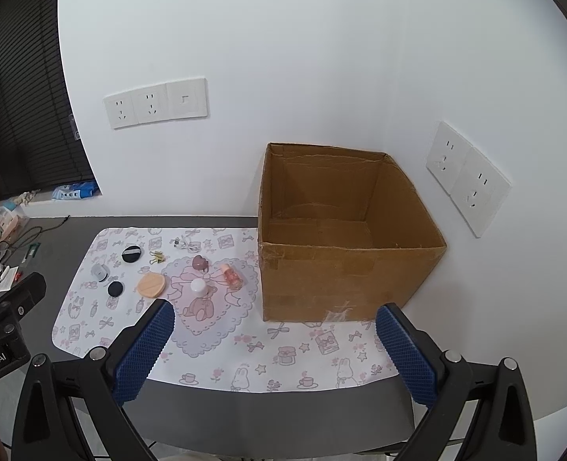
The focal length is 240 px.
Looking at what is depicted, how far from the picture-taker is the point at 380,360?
1.271 feet

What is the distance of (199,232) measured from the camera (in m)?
0.61

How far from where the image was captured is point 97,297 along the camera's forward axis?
17.38 inches

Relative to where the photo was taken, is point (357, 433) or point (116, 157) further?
point (116, 157)

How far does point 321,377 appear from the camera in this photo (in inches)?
14.51

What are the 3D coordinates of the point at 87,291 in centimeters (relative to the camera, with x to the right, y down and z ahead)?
(-49.0, 15.3, 44.7)

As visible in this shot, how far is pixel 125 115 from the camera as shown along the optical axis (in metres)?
0.42

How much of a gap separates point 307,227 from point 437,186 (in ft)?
1.13

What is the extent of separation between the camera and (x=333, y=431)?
298 mm

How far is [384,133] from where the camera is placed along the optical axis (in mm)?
481

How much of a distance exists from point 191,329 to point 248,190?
35.5cm

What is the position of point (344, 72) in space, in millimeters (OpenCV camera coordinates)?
(122, -308, 390)

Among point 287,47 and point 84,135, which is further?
point 84,135

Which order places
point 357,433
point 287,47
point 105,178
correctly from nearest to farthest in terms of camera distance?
point 357,433, point 287,47, point 105,178

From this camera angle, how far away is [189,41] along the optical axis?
333mm

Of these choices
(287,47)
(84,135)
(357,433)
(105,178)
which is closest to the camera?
(357,433)

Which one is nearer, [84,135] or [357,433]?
[357,433]

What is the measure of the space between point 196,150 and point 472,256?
22.20 inches

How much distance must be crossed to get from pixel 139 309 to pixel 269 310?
0.29 m

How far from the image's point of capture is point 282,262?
1.005 ft

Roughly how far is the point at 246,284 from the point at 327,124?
0.38 metres

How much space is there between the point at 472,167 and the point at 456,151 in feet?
0.14

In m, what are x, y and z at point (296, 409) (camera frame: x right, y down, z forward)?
(0.026, 0.300, 0.328)
